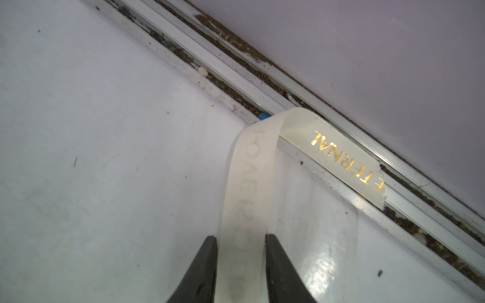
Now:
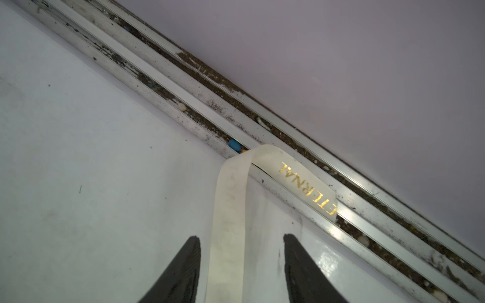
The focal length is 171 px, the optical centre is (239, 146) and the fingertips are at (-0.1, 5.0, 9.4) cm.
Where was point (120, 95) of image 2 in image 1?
[128, 46]
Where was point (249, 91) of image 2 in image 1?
[278, 62]
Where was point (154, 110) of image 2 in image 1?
[170, 72]
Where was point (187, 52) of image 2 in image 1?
[206, 14]
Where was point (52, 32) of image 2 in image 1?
out of view
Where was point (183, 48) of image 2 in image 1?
[201, 10]
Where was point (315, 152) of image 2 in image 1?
[354, 135]
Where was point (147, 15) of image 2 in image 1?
out of view
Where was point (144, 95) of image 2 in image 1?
[158, 53]
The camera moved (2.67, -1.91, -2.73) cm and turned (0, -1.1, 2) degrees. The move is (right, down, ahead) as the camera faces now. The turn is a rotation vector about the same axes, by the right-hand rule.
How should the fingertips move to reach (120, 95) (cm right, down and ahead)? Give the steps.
Match in image 1: (128, 46)
Lens distortion: small
Without the rotation = (128, 46) rotated by (0, 1.1, -2) degrees = (129, 51)
Parallax in y = 51 - 95 = -44 px
Pixels from centre = 51 - 146 = -95 px
Depth = (focal length * move down - pixels from centre * move ahead) / parallax = (171 * (-1.91) - (-95) * (-2.73)) / (-44) = (-326.61 - 259.35) / (-44) = -585.96 / (-44) = 13.3 cm
Right of the camera ~ -9.3 cm
Down from the camera ~ -3.8 cm
From the fingertips = (right, down, depth) - fingertips = (-9.3, -3.8, 13.3) - (-0.1, 5.0, 9.4) = (-9.2, -8.8, 3.9) cm
Between the fingers? no
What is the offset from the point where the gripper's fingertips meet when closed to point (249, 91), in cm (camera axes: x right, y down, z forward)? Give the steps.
Match in image 1: (278, 62)
Lens distortion: small
Without the rotation = (278, 62) rotated by (0, 1.1, -2) degrees = (278, 60)
Parallax in y = 60 - 91 = -31 px
Pixels from centre = 60 - 146 = -86 px
Depth = (focal length * move down - pixels from centre * move ahead) / parallax = (171 * (-1.91) - (-86) * (-2.73)) / (-31) = (-326.61 - 234.78) / (-31) = -561.39 / (-31) = 18.1 cm
Right of the camera ~ 1.0 cm
Down from the camera ~ -5.5 cm
From the fingertips = (right, down, depth) - fingertips = (1.0, -5.5, 18.1) - (-0.1, 5.0, 9.4) = (1.1, -10.5, 8.7) cm
Between the fingers? no
